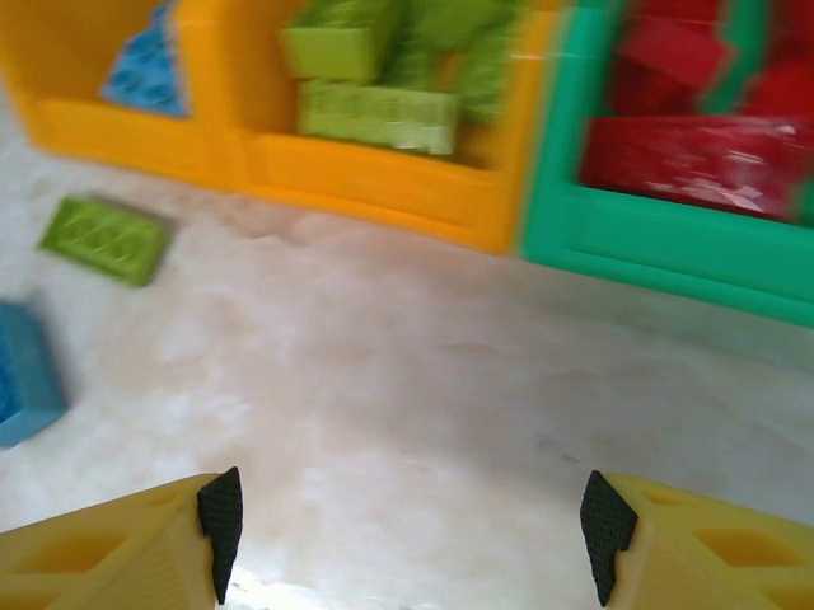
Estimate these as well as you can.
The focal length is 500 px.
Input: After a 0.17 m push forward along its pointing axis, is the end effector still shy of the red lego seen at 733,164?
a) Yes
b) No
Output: b
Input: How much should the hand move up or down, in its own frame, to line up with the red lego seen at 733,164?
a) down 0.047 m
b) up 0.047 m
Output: b
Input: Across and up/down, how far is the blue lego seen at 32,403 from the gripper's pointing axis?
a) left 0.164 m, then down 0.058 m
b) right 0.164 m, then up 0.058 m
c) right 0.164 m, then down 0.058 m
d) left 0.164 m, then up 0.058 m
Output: a
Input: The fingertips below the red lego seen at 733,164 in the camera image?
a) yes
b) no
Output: a
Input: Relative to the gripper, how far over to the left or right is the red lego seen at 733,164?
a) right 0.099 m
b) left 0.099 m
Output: a
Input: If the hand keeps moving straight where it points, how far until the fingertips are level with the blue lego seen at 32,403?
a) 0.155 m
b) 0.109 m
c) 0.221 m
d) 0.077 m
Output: b
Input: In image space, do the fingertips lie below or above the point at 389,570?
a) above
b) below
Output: a
